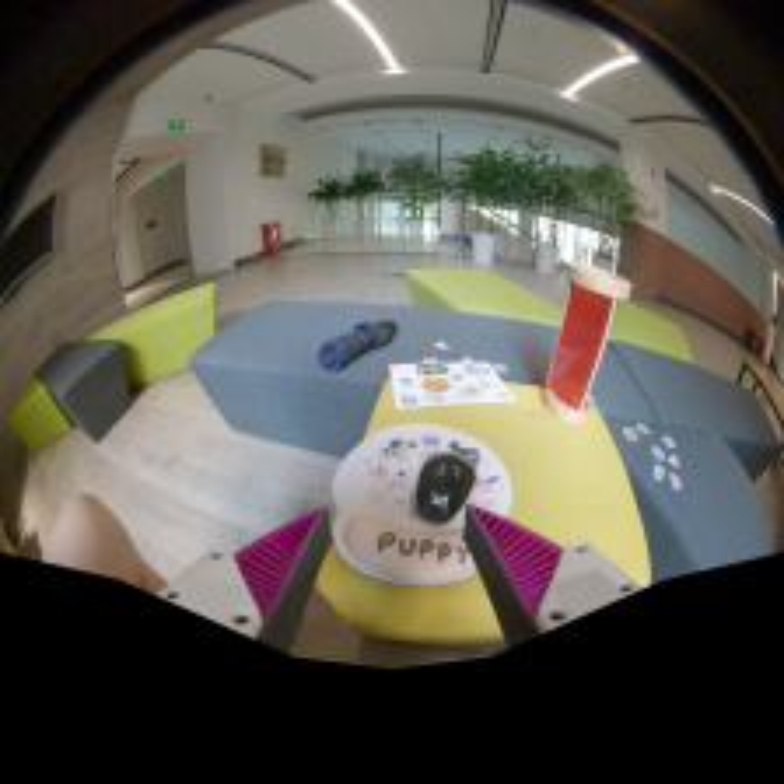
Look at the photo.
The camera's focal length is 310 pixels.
**Question:** How wide does the hand have to open to take the black mouse in cm?
**Answer:** Approximately 5.9cm

**Question:** What's the depth of the red upright box in this frame in cm?
**Answer:** Approximately 40.5cm

**Question:** Find the depth of the yellow table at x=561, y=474. Use cm.
**Answer:** Approximately 37.4cm

**Question:** Distance of the round white mat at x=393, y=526 from the lens in cm?
**Answer:** Approximately 30.8cm

**Question:** How far back from the lens is the green bench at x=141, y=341 in cm?
**Answer:** Approximately 116.3cm

